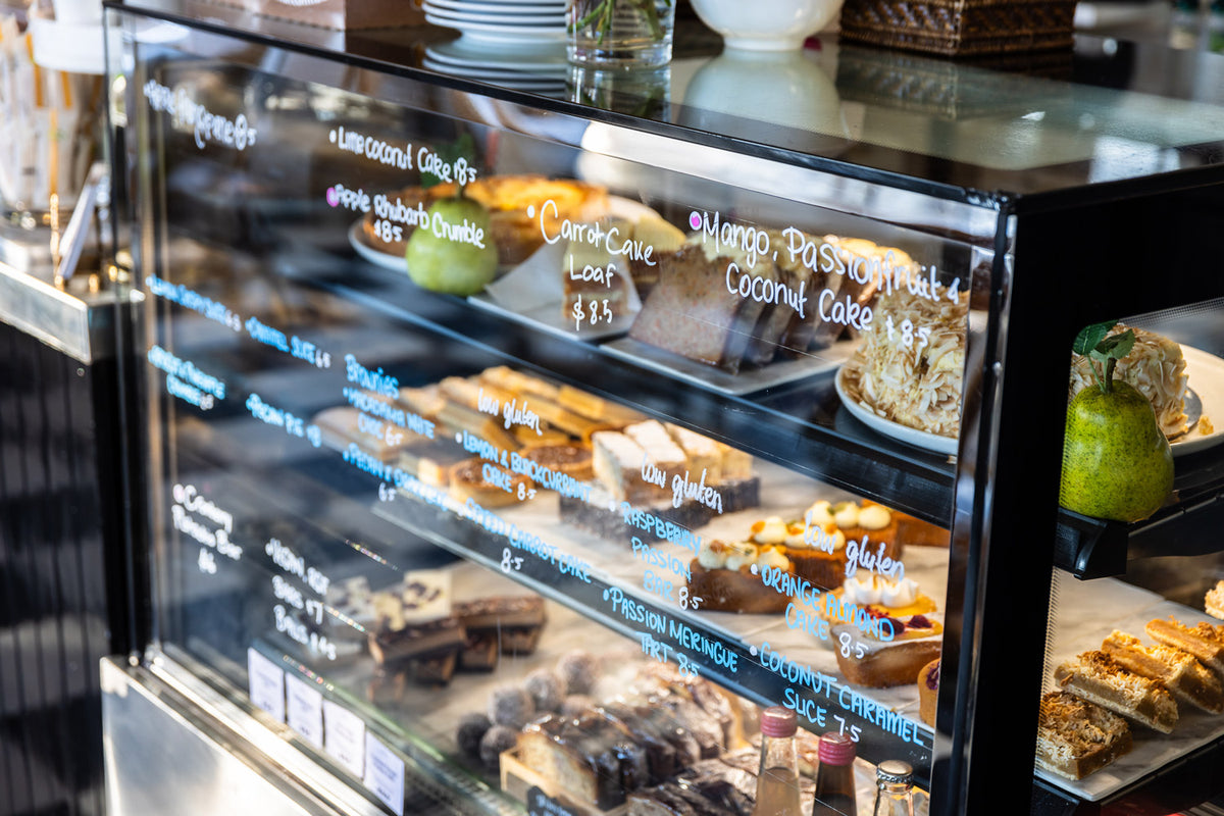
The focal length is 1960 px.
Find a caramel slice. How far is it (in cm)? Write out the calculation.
Location: (1119, 691)
Opposite edges: (1063, 663), (1176, 717)
Size in the image = √((1176 − 1063)² + (717 − 663)²) = 125 px
Real size ≈ 8.5 cm
Distance = focal length × real size ÷ size in the image = 1960 × 8.5 ÷ 125 = 133.3 cm
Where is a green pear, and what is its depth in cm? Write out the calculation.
Location: (1113, 438)
Opposite edges: (1101, 323), (1120, 519)
Size in the image = √((1120 − 1101)² + (519 − 323)²) = 197 px
Real size ≈ 12.1 cm
Distance = focal length × real size ÷ size in the image = 1960 × 12.1 ÷ 197 = 120.4 cm
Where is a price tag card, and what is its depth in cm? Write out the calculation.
Location: (265, 684)
Opposite edges: (252, 649), (282, 722)
Size in the image = √((282 − 252)² + (722 − 649)²) = 79 px
Real size ≈ 7.3 cm
Distance = focal length × real size ÷ size in the image = 1960 × 7.3 ÷ 79 = 181.1 cm
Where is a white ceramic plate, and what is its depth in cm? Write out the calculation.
Location: (400, 264)
Opposite edges: (356, 252), (657, 213)
Size in the image = √((657 − 356)² + (252 − 213)²) = 304 px
Real size ≈ 24.9 cm
Distance = focal length × real size ÷ size in the image = 1960 × 24.9 ÷ 304 = 160.5 cm
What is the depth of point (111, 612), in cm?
194.5
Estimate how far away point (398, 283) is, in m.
1.626
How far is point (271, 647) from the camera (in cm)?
181.1
